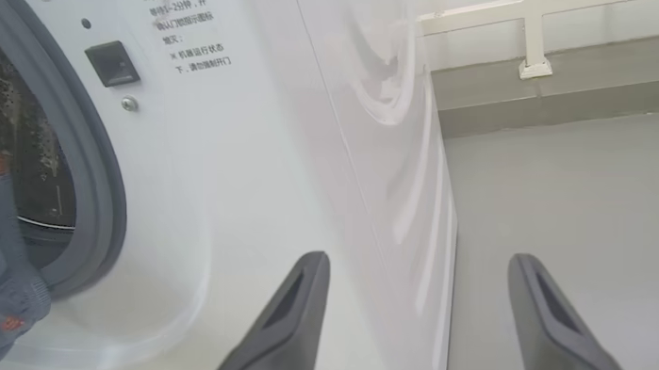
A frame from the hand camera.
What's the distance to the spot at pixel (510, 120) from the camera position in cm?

105.0 centimeters

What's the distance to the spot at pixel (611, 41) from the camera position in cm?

112.6 centimeters

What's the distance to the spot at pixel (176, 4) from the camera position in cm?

22.9 centimeters

